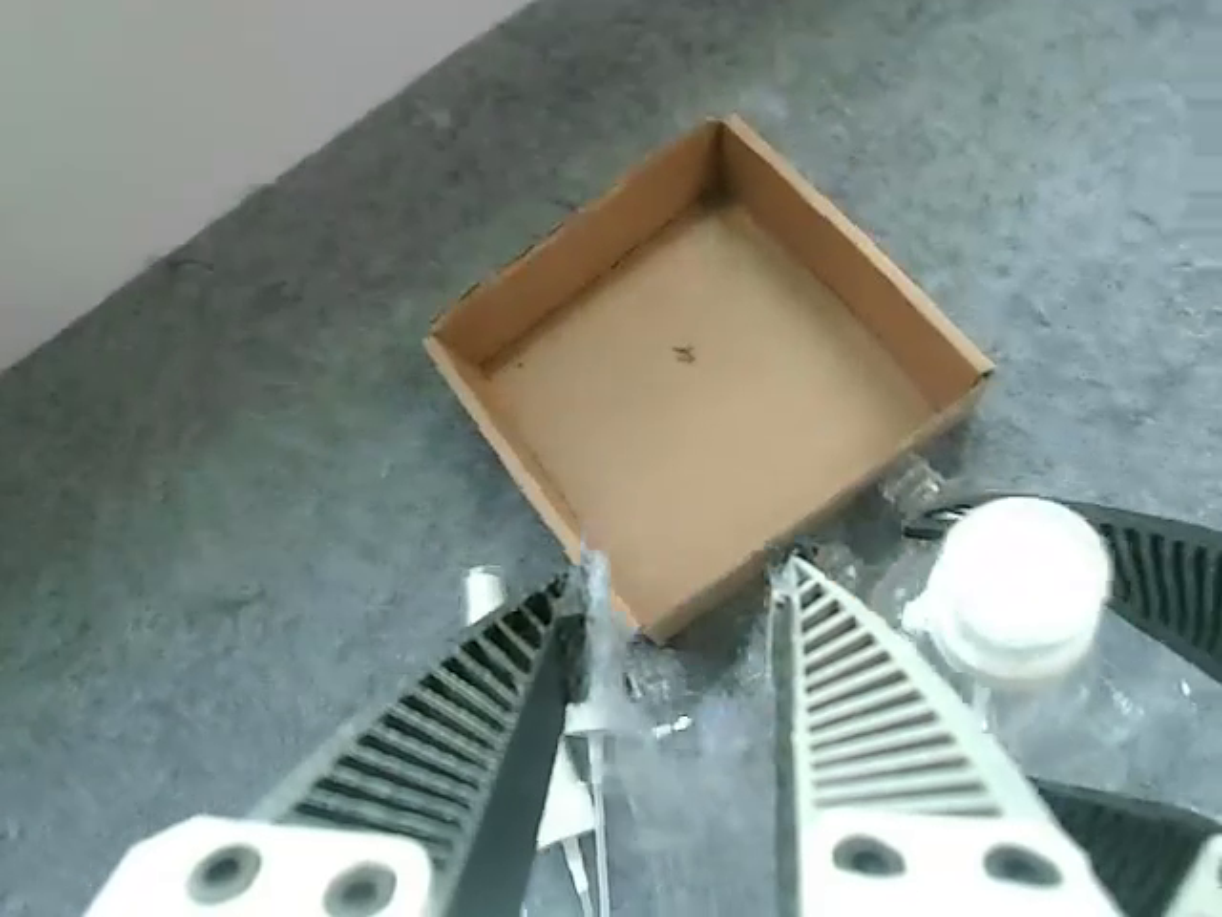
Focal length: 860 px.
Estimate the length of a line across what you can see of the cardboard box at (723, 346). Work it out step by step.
True span ~ 15.5 cm
Edge pixels: (527, 496), (866, 238)
Apparent span = sqrt((866 - 527)**2 + (496 - 238)**2) = 426 px
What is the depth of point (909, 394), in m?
0.335
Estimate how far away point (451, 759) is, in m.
0.092
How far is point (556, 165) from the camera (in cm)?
40.9
